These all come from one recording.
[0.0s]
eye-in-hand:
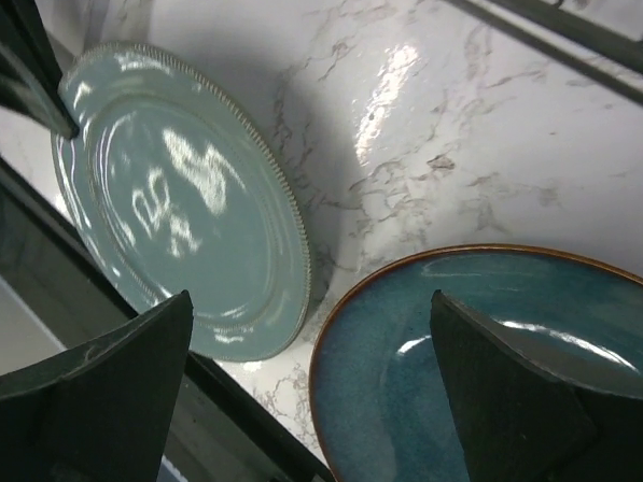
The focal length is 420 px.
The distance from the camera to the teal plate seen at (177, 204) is 27.8 cm.
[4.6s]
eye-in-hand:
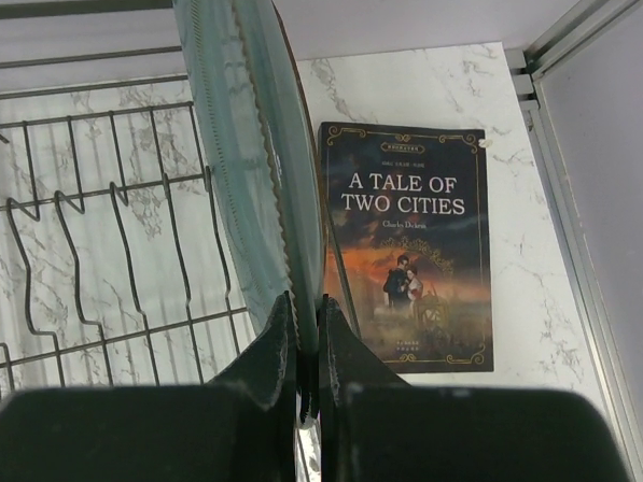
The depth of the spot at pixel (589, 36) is 41.0 cm.
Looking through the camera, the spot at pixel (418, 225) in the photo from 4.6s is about 35.8 cm away.
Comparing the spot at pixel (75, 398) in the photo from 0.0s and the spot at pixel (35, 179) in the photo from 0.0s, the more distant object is the spot at pixel (35, 179) in the photo from 0.0s.
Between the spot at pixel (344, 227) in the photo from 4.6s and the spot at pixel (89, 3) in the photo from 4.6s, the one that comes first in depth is the spot at pixel (89, 3) in the photo from 4.6s.
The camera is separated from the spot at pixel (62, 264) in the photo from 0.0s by 41.6 cm.
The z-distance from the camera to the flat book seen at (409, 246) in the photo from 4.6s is 35.4 cm.
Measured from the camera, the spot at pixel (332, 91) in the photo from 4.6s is 38.9 cm away.
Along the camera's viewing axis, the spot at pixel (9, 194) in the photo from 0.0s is 44.1 cm out.
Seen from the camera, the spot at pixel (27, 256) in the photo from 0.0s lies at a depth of 44.7 cm.
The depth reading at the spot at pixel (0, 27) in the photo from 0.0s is 23.7 cm.
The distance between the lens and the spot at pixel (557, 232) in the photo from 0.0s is 19.1 cm.
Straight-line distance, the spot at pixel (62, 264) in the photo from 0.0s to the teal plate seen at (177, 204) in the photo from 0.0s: 22.1 cm.
